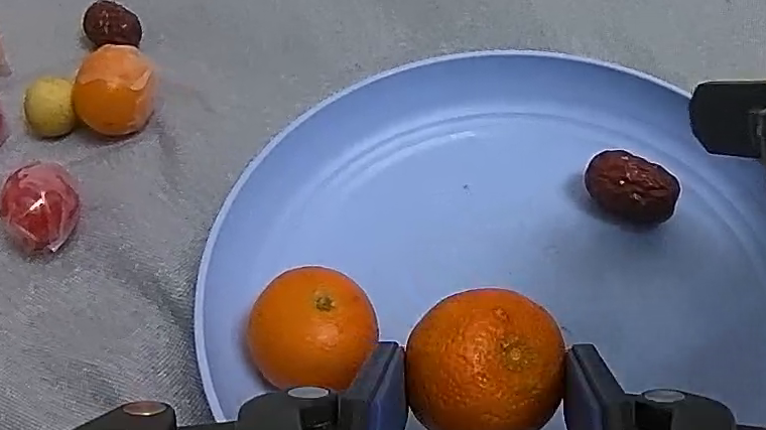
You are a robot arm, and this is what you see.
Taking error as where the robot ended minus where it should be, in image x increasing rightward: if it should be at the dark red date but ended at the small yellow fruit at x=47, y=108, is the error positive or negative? negative
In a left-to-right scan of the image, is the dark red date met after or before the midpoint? after
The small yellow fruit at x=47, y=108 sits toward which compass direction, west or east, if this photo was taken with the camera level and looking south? east
